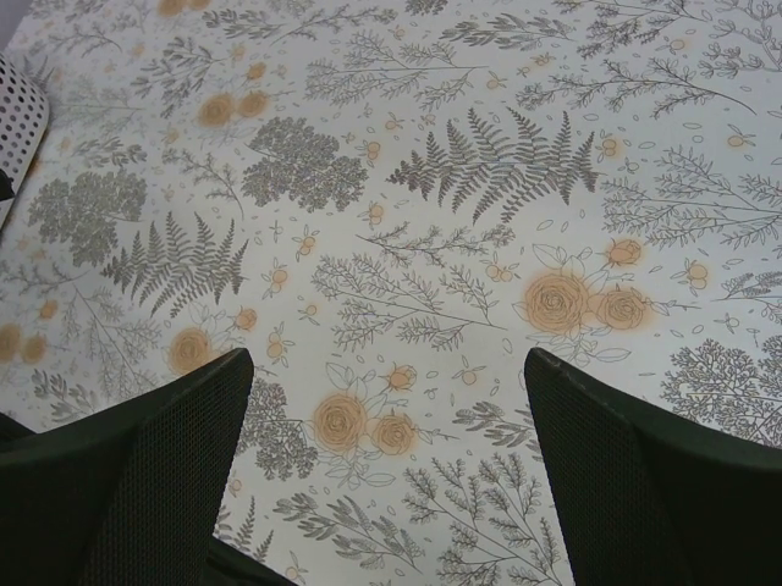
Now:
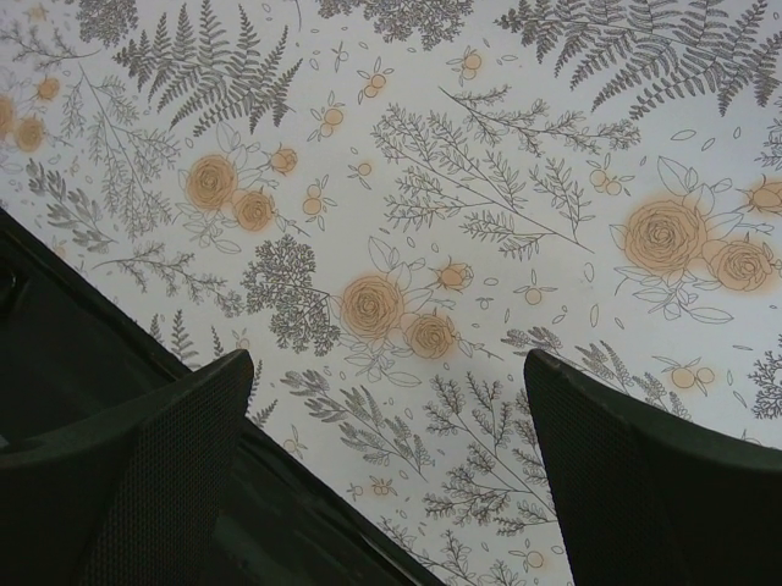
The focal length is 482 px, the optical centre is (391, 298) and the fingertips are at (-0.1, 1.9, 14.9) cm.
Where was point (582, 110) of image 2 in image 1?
[466, 225]
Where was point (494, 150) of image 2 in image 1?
[408, 271]
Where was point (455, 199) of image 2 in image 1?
[387, 315]
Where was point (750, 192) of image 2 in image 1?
[607, 253]
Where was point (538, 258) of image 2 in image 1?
[464, 345]
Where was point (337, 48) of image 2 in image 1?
[274, 225]
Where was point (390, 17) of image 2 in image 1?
[309, 195]
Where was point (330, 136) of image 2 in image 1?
[279, 291]
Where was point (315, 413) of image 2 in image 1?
[309, 533]
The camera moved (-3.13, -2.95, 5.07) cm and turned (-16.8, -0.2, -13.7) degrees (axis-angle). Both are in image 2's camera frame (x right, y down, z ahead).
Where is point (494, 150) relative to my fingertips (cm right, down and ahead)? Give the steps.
Same point in image 1: (408, 271)
Lens distortion: small
With the camera's turn undone = (408, 271) rotated by (16.8, 0.2, 13.7) degrees = (435, 129)
Disparity in x = 435 - 494 = -59 px
Pixels from centre = 435 - 391 = 44 px
Depth = (focal length * move right - pixels from centre * move ahead) / disparity = (482 * (-3.13) - 44 * 5.07) / (-59) = (-1508.66 - 223.08) / (-59) = -1731.74 / (-59) = 29.4 cm
Right of the camera = (x - centre x) * depth / focal length = (494 - 391) * 29.4 / 482 = 6.3 cm
Down from the camera = (y - centre y) * depth / focal length = (150 - 298) * 29.4 / 482 = -9.0 cm
From the fingertips = (right, down, depth) - fingertips = (6.3, -9.0, 29.4) - (-0.1, 1.9, 14.9) = (6.4, -10.9, 14.5) cm
Would the fingertips close on that exact spot? no
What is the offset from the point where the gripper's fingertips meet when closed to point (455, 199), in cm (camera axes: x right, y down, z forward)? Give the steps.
Same point in image 1: (387, 315)
Lens distortion: small
With the camera's turn undone = (387, 315) rotated by (16.8, 0.2, 13.7) degrees = (402, 171)
Disparity in x = 402 - 455 = -53 px
Pixels from centre = 402 - 391 = 11 px
Depth = (focal length * move right - pixels from centre * move ahead) / disparity = (482 * (-3.13) - 11 * 5.07) / (-53) = (-1508.66 - 55.77) / (-53) = -1564.43 / (-53) = 29.5 cm
Right of the camera = (x - centre x) * depth / focal length = (455 - 391) * 29.5 / 482 = 3.9 cm
Down from the camera = (y - centre y) * depth / focal length = (199 - 298) * 29.5 / 482 = -6.1 cm
From the fingertips = (right, down, depth) - fingertips = (3.9, -6.1, 29.5) - (-0.1, 1.9, 14.9) = (4.0, -8.0, 14.6) cm
Would the fingertips close on that exact spot? no
